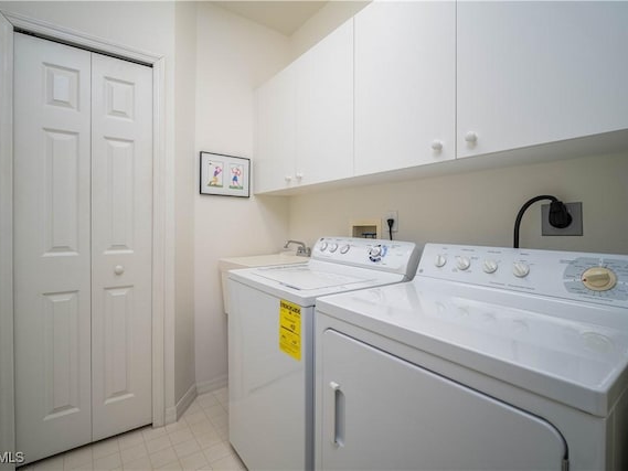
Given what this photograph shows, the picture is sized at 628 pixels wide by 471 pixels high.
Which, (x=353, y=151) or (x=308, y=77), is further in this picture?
(x=308, y=77)

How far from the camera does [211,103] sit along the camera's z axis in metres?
2.08

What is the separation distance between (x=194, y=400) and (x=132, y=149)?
65.8 inches

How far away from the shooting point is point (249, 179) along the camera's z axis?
89.3 inches

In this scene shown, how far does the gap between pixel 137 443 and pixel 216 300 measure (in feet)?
2.95

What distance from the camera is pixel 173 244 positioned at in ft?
5.67

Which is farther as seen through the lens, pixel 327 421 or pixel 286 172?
pixel 286 172

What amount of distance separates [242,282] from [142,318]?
78cm

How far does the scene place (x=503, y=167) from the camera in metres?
1.25

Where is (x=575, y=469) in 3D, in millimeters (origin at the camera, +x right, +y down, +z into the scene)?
(412, 370, 484)

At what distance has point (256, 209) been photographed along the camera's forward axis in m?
2.31

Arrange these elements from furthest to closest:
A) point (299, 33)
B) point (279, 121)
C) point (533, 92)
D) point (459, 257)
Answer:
1. point (299, 33)
2. point (279, 121)
3. point (459, 257)
4. point (533, 92)

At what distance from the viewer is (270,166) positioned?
2.06 metres

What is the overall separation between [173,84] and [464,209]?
1.75 metres

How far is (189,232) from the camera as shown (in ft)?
6.35

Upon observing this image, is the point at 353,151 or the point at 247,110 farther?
the point at 247,110

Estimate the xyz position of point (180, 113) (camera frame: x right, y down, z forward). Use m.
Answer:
(-0.85, -0.77, 1.82)

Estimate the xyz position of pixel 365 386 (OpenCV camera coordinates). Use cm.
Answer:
(14, 41, 80)

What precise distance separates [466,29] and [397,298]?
94 cm

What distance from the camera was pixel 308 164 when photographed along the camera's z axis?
1.72 metres

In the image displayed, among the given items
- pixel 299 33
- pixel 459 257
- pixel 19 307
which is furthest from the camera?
pixel 299 33

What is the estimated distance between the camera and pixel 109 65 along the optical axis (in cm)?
156

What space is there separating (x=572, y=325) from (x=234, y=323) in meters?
1.24
